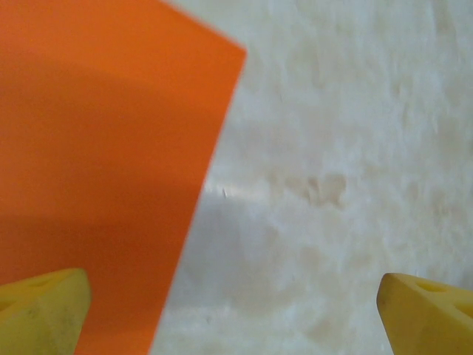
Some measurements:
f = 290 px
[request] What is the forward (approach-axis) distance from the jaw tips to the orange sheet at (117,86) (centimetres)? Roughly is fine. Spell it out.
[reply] eight centimetres
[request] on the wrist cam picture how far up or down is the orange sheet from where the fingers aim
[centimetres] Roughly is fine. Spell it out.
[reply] up by five centimetres
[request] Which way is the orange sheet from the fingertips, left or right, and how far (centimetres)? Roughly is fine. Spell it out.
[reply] left by six centimetres
